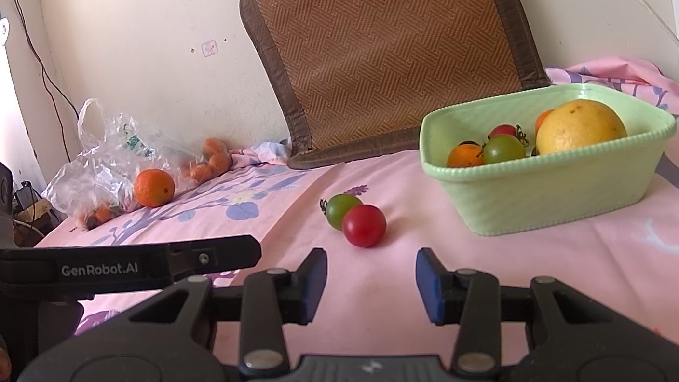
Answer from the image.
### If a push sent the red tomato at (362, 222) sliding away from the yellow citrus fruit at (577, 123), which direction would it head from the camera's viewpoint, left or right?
Left

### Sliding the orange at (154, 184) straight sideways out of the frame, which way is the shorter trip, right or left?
Left

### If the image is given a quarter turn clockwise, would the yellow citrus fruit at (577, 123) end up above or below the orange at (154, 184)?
Below

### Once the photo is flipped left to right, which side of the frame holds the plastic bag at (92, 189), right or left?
Right

